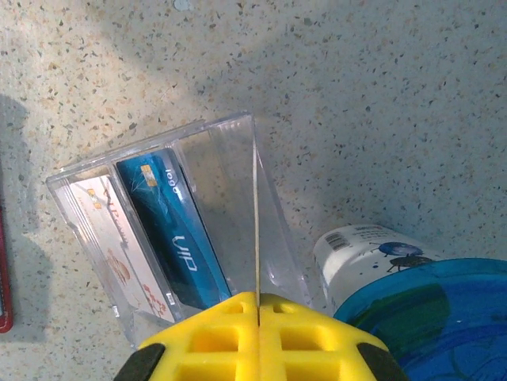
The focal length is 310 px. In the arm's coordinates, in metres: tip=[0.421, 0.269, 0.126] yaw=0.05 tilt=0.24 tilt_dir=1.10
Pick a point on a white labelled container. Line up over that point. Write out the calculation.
White labelled container: at (356, 250)
Going straight down, the gripper lands at: (237, 205)
Gap right in the image ≈ 0.061 m
Gap up in the image ≈ -0.015 m
Image right, in the arm's axes = (cos(yaw), sin(yaw)) = (cos(0.05), sin(0.05)) = (0.999, 0.050)
Image up, in the arm's axes = (-sin(yaw), cos(yaw)) = (-0.050, 0.999)
Move = gap right × image right + gap up × image up = 0.061 × (0.999, 0.050) + (-0.015) × (-0.050, 0.999) = (0.062, -0.012) m
New position = tip + move = (0.421, 0.269) + (0.062, -0.012) = (0.483, 0.257) m
Distance to move = √(0.062² + (-0.012)²) = 0.063 m
Lined up before moving (within 0.02 m)? 0.063 ≥ 0.02, so no
